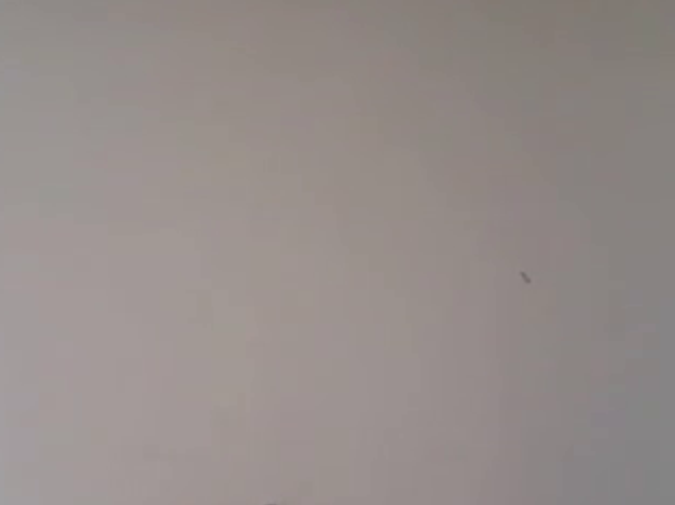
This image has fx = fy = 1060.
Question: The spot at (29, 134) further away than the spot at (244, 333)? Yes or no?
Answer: yes

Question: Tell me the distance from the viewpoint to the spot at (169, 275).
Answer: 40.8 cm

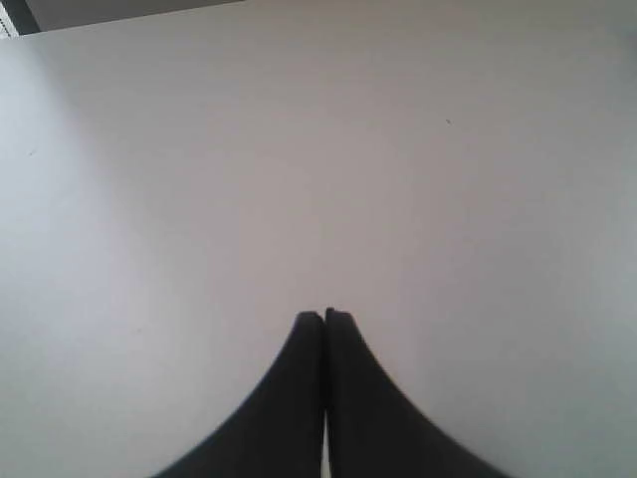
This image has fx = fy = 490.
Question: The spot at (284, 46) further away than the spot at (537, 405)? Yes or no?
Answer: yes

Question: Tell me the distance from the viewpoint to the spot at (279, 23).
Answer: 59.1 cm

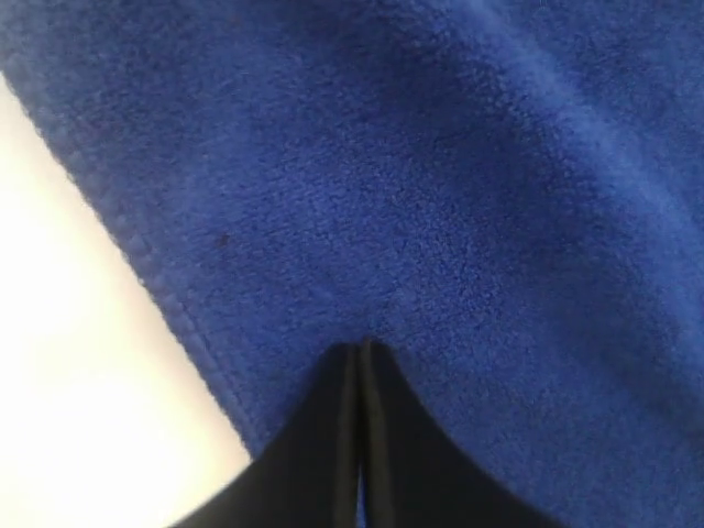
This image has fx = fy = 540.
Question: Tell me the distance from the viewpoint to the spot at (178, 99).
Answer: 10.5 cm

